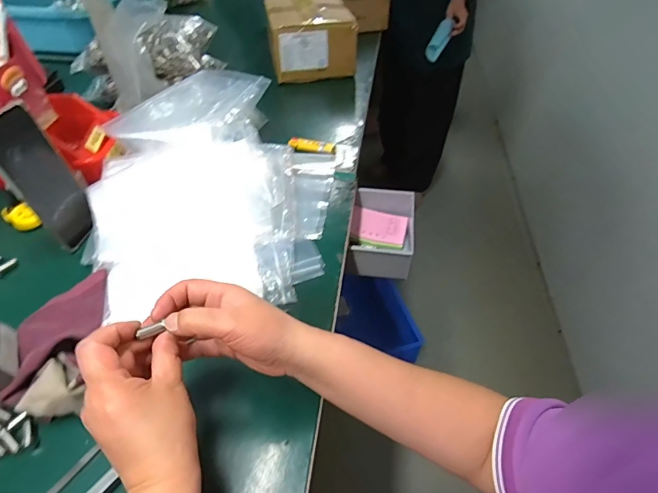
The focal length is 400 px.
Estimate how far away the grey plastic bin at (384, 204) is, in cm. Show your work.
Endpoints: (380, 189), (380, 277)
Actual span ≈ 14.0 cm
Span in pixels = 277 − 189 = 88 px
Distance = focal length × actual span / span in pixels = 400 × 14.0 / 88 = 63.6 cm
